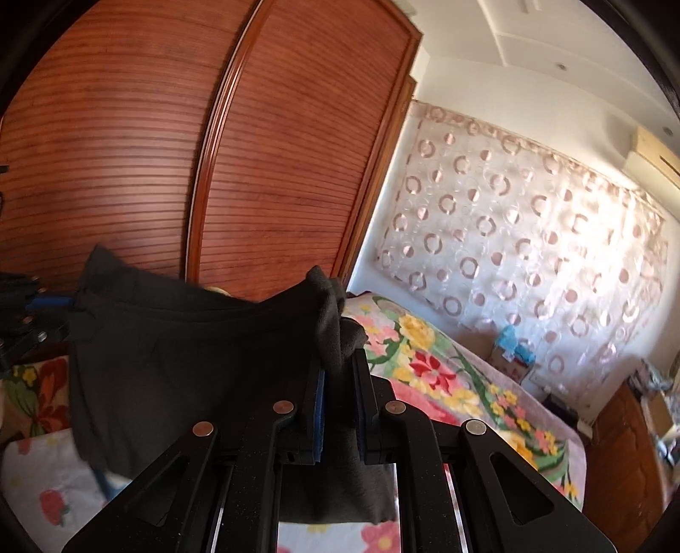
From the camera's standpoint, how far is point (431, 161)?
1.667 meters

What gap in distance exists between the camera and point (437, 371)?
91.8 centimetres

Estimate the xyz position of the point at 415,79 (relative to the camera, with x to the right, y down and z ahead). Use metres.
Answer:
(0.600, -1.636, 1.511)

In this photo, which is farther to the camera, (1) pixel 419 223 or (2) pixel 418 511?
(1) pixel 419 223

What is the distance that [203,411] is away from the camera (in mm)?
144

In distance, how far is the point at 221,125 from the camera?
0.563 m

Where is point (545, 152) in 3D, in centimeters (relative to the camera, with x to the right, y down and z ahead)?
(130.1, -87.0, 111.4)

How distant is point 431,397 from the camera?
2.569ft

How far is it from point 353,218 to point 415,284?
94.7 cm

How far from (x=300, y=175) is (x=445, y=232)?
3.973ft

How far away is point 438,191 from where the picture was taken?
167.4 centimetres

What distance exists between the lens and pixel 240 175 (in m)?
0.694

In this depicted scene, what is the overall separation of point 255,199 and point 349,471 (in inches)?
32.25

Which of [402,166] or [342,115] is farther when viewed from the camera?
[402,166]

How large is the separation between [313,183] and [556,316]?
1563mm

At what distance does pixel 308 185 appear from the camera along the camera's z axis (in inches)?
34.99

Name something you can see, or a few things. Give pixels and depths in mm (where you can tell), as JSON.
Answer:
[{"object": "red-brown wardrobe doors", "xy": [149, 170], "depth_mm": 506}, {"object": "wooden cabinet", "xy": [625, 447]}, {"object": "bed", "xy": [451, 383], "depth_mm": 875}, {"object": "pants", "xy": [170, 357]}]

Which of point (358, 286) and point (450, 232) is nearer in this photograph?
point (450, 232)
